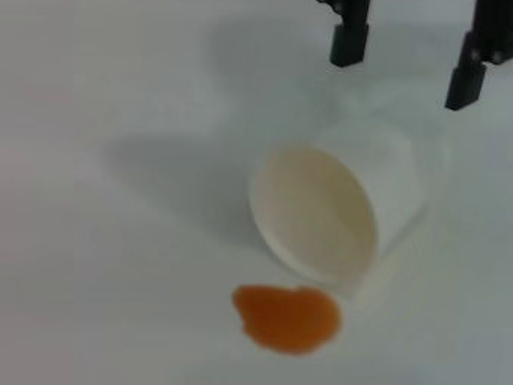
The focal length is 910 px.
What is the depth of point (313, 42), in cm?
58.9
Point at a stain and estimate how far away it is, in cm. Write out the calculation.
Position in the image: (288, 319)
Edge pixels: (242, 320), (340, 320)
Apparent size = 340 - 242 = 98 px
True size ~ 4.4 cm
Distance = focal length * true size / apparent size = 910 * 4.4 / 98 = 40.9 cm
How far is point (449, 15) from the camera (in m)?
0.628
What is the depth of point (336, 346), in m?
0.401
